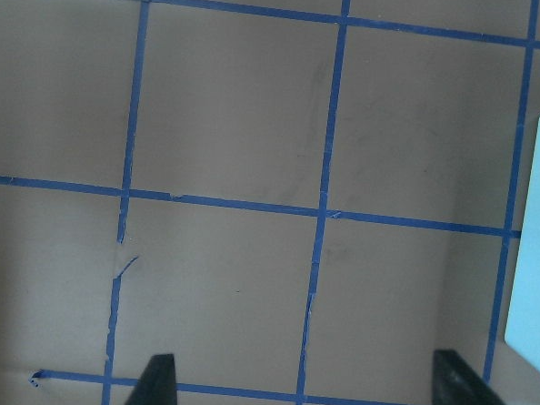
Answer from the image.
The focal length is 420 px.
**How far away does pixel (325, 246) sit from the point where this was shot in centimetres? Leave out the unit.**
53.2

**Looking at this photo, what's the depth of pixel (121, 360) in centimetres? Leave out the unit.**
53.4

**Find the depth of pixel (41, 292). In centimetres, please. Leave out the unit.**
52.9

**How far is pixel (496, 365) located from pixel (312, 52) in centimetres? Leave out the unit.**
46.6

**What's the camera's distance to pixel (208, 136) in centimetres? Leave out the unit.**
52.3

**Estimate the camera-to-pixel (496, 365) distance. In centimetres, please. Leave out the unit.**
54.1

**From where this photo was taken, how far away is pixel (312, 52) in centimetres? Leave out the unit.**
52.0

